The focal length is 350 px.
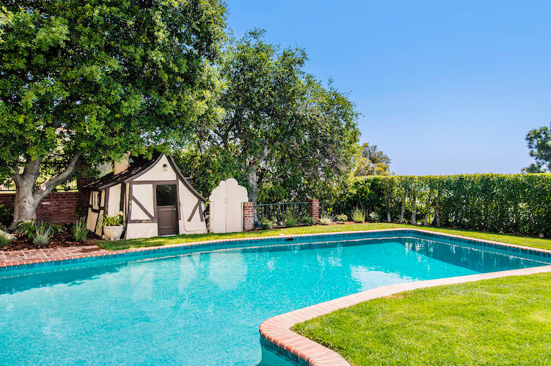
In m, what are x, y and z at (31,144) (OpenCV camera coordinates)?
(-7.04, -1.12, 10.31)

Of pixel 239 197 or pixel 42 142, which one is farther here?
pixel 239 197

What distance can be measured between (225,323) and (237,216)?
8700mm

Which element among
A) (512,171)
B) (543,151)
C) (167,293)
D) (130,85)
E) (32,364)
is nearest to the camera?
(32,364)

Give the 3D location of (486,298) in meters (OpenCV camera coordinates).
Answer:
(3.23, 1.76, 5.23)

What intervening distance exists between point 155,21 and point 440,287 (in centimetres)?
1012

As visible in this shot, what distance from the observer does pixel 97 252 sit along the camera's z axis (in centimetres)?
991

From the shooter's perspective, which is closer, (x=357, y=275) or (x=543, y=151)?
(x=357, y=275)

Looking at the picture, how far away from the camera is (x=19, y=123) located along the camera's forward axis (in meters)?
9.91

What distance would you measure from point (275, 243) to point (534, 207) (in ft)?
31.3

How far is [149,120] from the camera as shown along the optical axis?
1136 cm

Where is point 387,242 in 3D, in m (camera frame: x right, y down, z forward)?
(4.46, 2.37, 13.68)

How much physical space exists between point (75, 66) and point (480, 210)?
15.5m

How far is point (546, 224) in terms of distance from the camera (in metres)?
12.2

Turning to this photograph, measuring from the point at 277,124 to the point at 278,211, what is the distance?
4.04 m

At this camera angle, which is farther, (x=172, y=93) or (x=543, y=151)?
(x=543, y=151)

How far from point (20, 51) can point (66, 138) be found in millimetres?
3644

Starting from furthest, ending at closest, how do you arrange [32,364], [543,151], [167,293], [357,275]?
[543,151]
[357,275]
[167,293]
[32,364]

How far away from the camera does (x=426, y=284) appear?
637cm

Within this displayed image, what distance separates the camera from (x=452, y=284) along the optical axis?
6.24 m

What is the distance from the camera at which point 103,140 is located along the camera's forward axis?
10.6 meters

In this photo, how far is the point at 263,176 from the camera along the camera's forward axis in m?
16.8

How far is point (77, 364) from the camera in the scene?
14.9 feet
